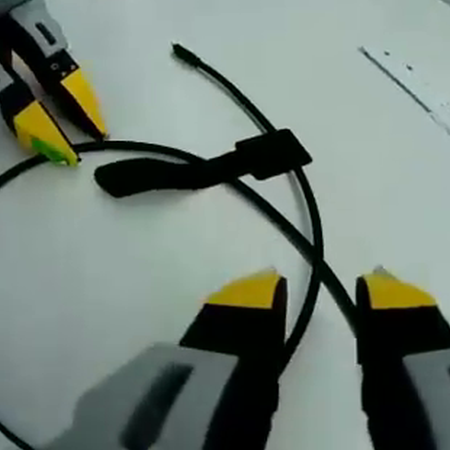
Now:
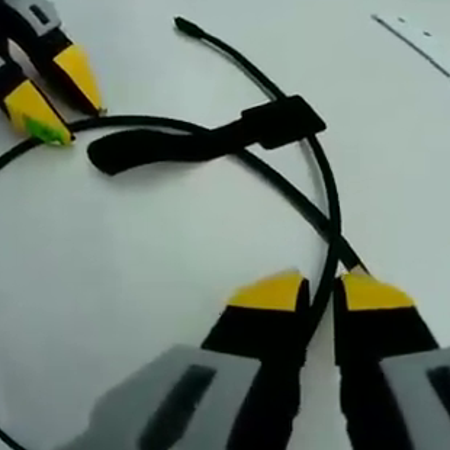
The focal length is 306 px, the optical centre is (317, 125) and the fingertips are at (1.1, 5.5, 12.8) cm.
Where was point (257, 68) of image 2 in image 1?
[248, 100]
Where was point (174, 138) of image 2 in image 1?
[175, 167]
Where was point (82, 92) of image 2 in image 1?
[88, 116]
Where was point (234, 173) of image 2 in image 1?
[227, 200]
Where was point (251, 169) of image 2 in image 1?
[243, 197]
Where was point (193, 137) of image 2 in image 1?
[191, 166]
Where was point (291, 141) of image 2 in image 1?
[279, 173]
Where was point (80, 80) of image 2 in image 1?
[86, 105]
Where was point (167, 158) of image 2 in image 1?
[167, 186]
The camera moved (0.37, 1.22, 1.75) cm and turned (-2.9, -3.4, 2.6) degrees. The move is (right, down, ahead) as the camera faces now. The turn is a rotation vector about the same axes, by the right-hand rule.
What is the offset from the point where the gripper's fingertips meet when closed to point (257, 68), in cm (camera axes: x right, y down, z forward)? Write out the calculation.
Same point in image 1: (248, 100)
Lens distortion: too large to triangulate
Depth ≈ 21.3 cm
Right of the camera = (x - centre x) · depth / focal length = (257 - 317) · 21.3 / 306 = -4.2 cm
Down from the camera = (y - centre y) · depth / focal length = (68 - 125) · 21.3 / 306 = -4.0 cm
Offset = (right, down, depth) - fingertips = (-4.2, -4.0, 21.3) - (1.1, 5.5, 12.8) = (-5.3, -9.5, 8.5) cm
If I closed now, would that point be between the fingertips? no
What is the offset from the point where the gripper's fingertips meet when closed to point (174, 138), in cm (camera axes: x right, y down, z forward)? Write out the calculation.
Same point in image 1: (175, 167)
Lens distortion: too large to triangulate
Depth ≈ 14.6 cm
Right of the camera ≈ -7.4 cm
Down from the camera ≈ 0.7 cm
Offset = (right, down, depth) - fingertips = (-7.4, 0.7, 14.6) - (1.1, 5.5, 12.8) = (-8.5, -4.8, 1.8) cm
If I closed now, would that point be between the fingertips? no
